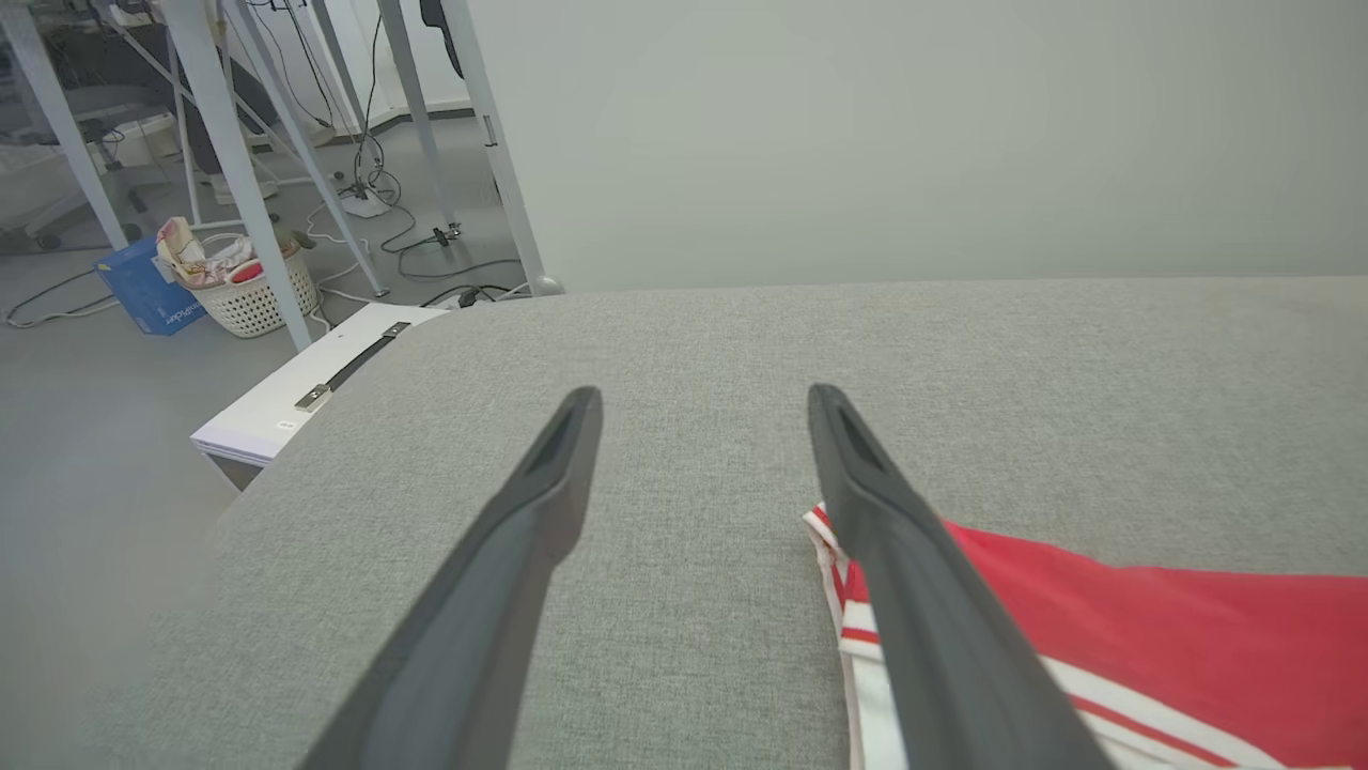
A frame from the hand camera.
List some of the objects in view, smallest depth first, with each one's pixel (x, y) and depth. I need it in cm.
white box: [242, 440], 64.5 cm
white wicker basket: [249, 308], 116.4 cm
blue box: [146, 289], 121.2 cm
white power strip: [371, 205], 175.0 cm
white box: [146, 141], 185.7 cm

